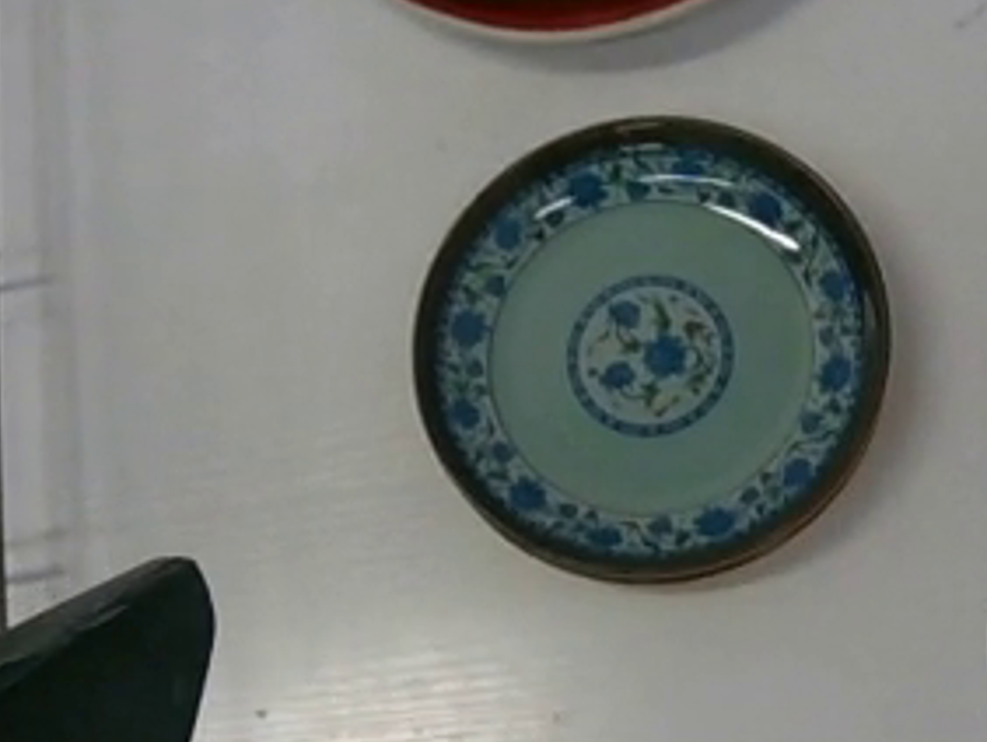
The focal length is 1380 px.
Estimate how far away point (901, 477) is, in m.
0.437
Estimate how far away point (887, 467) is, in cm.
43.8
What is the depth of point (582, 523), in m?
0.432
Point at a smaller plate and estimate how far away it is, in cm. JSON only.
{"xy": [652, 327], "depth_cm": 44.8}
